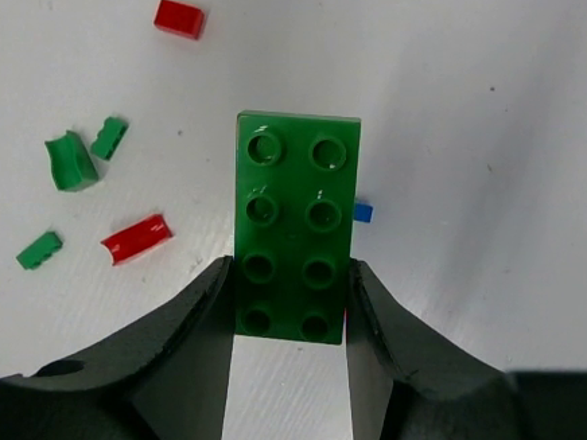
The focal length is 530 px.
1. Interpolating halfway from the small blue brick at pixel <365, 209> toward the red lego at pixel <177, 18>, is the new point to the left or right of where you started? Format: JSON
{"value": "left"}
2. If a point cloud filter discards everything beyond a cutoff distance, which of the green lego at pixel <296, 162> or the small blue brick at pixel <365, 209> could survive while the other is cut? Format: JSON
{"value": "the green lego"}
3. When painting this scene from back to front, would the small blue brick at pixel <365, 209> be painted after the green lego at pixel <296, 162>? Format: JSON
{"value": "no"}
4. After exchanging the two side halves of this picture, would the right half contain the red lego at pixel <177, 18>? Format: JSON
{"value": "yes"}
